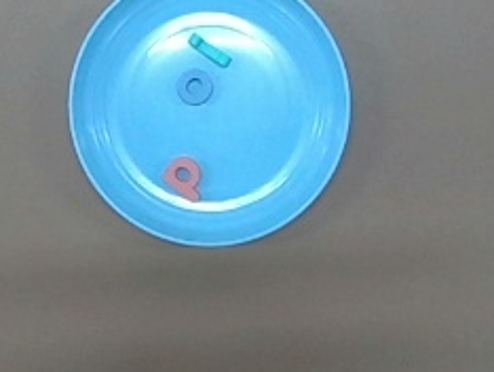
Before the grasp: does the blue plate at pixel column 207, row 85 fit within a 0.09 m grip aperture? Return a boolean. False
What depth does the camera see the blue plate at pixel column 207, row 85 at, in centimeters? About 58.7 cm
